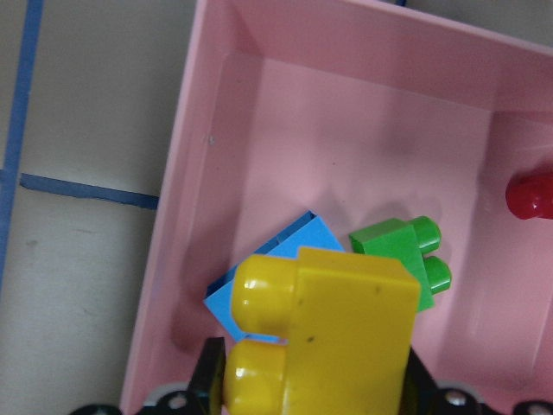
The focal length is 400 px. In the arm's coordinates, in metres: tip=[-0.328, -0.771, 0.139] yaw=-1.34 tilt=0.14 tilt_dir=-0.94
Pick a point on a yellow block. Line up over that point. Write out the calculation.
Yellow block: at (325, 332)
Spot straight below the gripper: (309, 352)
Offset right in the image ≈ -0.003 m
Offset up in the image ≈ 0.022 m
Image right, in the arm's axes = (cos(yaw), sin(yaw)) = (cos(-1.34), sin(-1.34)) = (0.229, -0.973)
Image up, in the arm's axes = (-sin(yaw), cos(yaw)) = (0.973, 0.229)
Move = offset right · image right + offset up · image up = -0.003 · (0.229, -0.973) + 0.022 · (0.973, 0.229) = (0.021, 0.008) m
Goal = tip + move = (-0.328, -0.771) + (0.021, 0.008) = (-0.307, -0.763) m
Distance to move = √(0.021² + 0.008²) = 0.022 m
Lined up before moving (within 0.02 m)? 0.022 ≥ 0.02, so no
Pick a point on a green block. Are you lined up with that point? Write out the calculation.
Green block: at (406, 251)
Spot straight below the gripper: (309, 352)
Offset right in the image ≈ 0.088 m
Offset up in the image ≈ 0.020 m
Image right, in the arm's axes = (cos(yaw), sin(yaw)) = (cos(-1.34), sin(-1.34)) = (0.229, -0.973)
Image up, in the arm's axes = (-sin(yaw), cos(yaw)) = (0.973, 0.229)
Move = offset right · image right + offset up · image up = 0.088 · (0.229, -0.973) + 0.020 · (0.973, 0.229) = (0.040, -0.081) m
Goal = tip + move = (-0.328, -0.771) + (0.040, -0.081) = (-0.288, -0.852) m
Distance to move = √(0.040² + (-0.081)²) = 0.090 m
Lined up (within 0.02 m)? 0.090 ≥ 0.02, so no
